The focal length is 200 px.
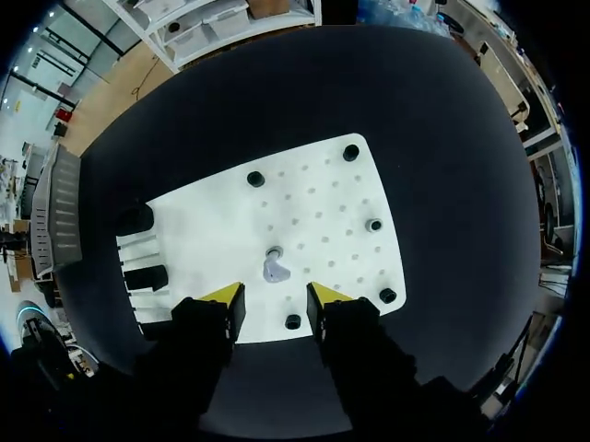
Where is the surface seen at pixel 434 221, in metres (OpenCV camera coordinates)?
(0.140, 0.006, 0.141)

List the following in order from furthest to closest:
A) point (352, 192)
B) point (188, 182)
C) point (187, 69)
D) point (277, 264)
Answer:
point (187, 69), point (188, 182), point (352, 192), point (277, 264)

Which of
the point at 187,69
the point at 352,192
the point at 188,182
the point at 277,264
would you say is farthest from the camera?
the point at 187,69

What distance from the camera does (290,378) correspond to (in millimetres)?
146

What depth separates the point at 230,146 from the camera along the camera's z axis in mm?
171

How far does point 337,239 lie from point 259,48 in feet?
0.81

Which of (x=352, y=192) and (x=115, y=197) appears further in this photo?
(x=115, y=197)

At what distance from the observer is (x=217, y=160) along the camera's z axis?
0.565 ft

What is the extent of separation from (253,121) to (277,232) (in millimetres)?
108

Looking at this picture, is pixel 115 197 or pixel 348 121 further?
pixel 115 197

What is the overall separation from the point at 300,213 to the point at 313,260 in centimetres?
3.8

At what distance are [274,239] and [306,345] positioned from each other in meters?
0.10

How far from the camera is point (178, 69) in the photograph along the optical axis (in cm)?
102.3

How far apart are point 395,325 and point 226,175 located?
0.21 metres

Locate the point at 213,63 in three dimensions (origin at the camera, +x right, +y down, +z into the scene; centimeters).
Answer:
(-9.3, -20.2, 19.0)

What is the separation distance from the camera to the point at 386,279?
13.9cm

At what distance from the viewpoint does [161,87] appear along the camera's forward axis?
0.659 ft

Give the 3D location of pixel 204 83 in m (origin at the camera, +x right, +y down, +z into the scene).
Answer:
(-0.098, -0.164, 0.187)

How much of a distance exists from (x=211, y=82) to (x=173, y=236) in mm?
184

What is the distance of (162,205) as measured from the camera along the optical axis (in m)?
0.17

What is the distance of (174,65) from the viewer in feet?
3.17

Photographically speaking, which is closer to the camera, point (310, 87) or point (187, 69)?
point (310, 87)

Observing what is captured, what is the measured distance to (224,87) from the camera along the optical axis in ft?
0.59
